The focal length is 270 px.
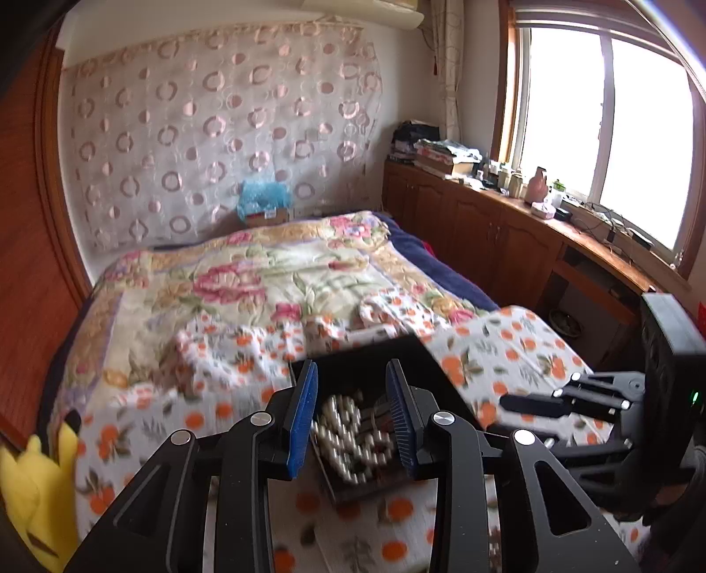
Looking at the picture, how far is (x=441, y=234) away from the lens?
5.483ft

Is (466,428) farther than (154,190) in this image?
No

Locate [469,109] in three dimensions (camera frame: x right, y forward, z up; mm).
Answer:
(864, 1505, 1408)

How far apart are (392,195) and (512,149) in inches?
40.50

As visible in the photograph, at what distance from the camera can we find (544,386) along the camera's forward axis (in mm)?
272

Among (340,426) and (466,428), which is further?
(340,426)

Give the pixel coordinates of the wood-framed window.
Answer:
(605, 132)

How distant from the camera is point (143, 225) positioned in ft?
4.631

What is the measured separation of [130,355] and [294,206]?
5.163 ft

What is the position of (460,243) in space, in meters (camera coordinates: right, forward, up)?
(0.657, 1.544, 0.347)

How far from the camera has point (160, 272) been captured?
3.021 feet

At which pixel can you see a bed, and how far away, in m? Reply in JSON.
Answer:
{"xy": [247, 282], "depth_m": 0.903}

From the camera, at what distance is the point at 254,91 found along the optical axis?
50.47 inches

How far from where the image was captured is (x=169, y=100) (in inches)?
40.92

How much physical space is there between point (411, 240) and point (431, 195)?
0.643 m

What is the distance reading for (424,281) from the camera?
968 millimetres

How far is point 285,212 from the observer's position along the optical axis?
1697mm

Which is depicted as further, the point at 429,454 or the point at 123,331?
the point at 123,331

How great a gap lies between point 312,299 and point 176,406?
63.0 cm

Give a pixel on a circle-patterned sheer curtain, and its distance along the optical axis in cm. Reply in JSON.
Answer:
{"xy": [212, 132], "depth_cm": 132.6}

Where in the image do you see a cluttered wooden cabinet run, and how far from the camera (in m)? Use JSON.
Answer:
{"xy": [477, 221], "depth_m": 1.379}
